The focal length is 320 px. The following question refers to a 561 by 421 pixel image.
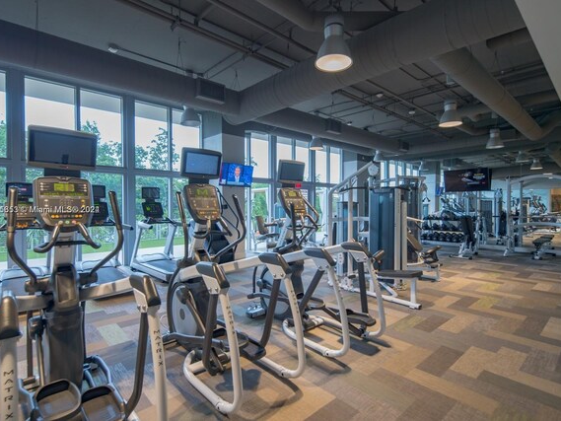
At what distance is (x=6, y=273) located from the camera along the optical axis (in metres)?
4.80

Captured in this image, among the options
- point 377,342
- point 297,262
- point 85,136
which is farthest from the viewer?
point 297,262

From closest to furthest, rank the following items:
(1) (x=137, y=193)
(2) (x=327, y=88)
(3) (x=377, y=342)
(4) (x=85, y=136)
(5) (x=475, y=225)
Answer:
(4) (x=85, y=136) < (3) (x=377, y=342) < (2) (x=327, y=88) < (1) (x=137, y=193) < (5) (x=475, y=225)

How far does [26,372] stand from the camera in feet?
8.70

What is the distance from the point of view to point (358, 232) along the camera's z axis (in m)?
5.56

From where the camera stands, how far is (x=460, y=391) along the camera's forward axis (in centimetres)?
229

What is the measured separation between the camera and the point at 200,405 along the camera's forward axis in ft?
7.19

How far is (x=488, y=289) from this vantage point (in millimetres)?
5048

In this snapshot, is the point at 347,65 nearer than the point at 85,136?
No

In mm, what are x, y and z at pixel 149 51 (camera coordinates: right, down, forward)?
(-2115, -2568, 5247)

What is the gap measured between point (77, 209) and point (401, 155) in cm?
1116

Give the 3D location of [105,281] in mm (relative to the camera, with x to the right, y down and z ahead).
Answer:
(-2581, 1046, 4798)

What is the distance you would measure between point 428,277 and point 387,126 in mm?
6007

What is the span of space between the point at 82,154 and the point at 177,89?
10.0ft

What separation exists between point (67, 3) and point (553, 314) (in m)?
7.11

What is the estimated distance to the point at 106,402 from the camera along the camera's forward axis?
1.99m

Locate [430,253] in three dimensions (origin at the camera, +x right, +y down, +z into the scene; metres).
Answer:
(2.59, 0.75, 5.46)

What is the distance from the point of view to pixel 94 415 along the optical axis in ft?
6.17

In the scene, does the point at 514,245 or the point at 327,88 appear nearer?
the point at 327,88

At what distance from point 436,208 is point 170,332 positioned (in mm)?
13315

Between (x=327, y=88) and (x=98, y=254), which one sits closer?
(x=327, y=88)

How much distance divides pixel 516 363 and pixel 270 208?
7244 millimetres

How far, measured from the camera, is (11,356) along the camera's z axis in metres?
1.32
